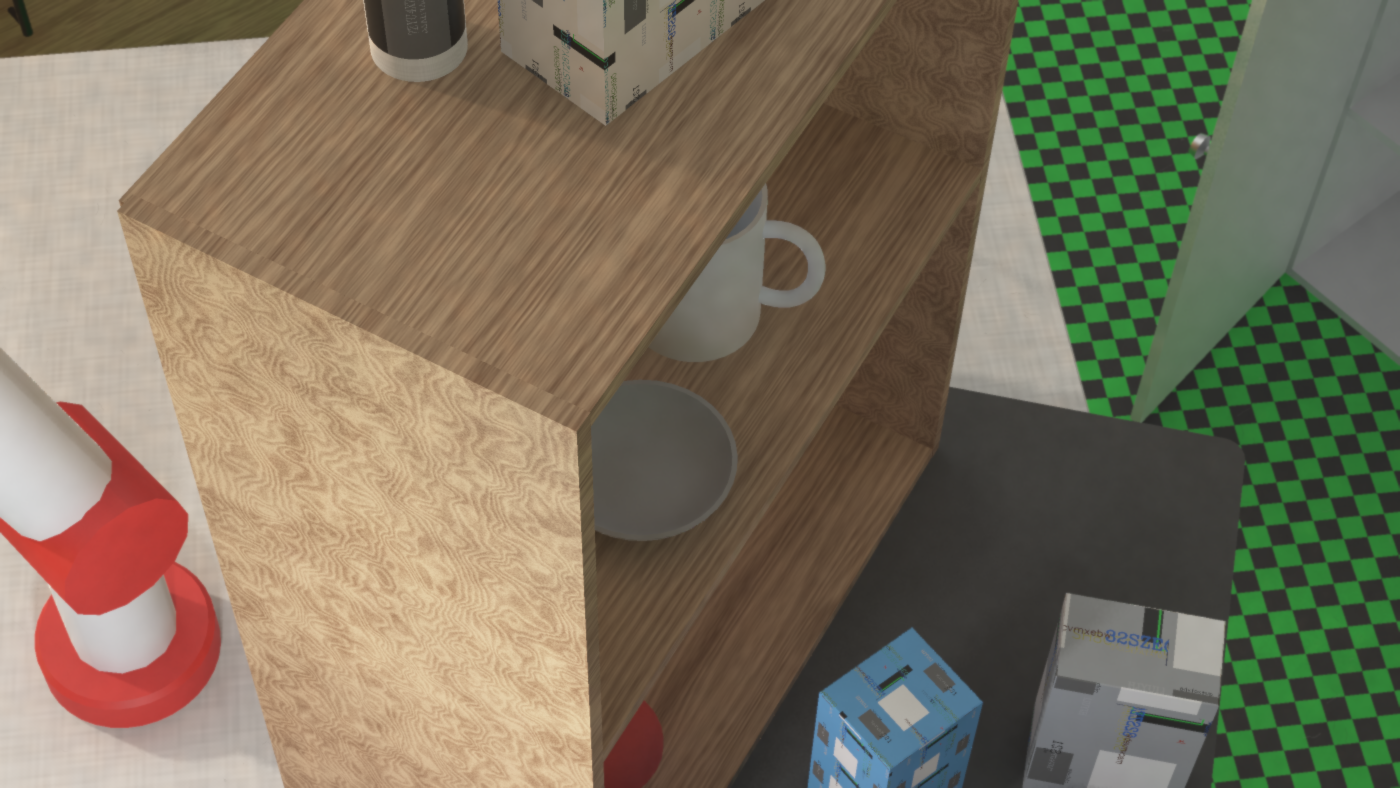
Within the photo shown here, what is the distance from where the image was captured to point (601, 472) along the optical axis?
1.33m

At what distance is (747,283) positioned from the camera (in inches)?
52.91

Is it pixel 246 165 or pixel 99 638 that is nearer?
pixel 246 165

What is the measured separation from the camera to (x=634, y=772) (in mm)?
1523

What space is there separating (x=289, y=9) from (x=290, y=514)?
5.224 feet

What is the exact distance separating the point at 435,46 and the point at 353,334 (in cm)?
14.9

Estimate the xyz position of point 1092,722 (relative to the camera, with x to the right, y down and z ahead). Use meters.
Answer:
(0.249, 0.209, 1.488)

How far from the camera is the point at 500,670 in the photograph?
1193 mm

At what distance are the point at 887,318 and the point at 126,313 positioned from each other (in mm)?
682

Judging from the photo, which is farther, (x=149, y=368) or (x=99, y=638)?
(x=149, y=368)

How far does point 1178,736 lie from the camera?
4.857 feet

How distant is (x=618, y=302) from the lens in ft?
3.32

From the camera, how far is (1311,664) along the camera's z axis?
2.62 m

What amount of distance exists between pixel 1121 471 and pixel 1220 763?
91.5 centimetres

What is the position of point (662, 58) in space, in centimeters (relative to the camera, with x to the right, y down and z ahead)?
(-1.7, -15.4, 107.3)

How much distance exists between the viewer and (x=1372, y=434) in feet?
9.19

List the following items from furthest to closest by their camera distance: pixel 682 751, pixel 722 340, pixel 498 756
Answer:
pixel 682 751 → pixel 722 340 → pixel 498 756
